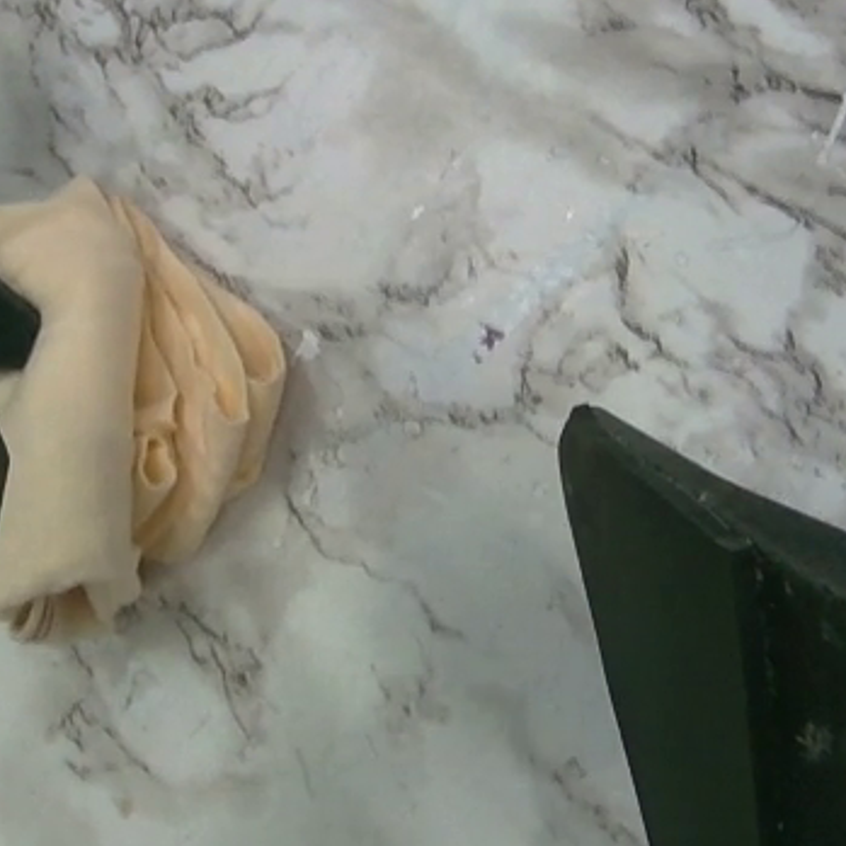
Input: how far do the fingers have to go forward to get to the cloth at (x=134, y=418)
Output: 0.044 meters
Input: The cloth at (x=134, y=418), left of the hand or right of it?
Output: left
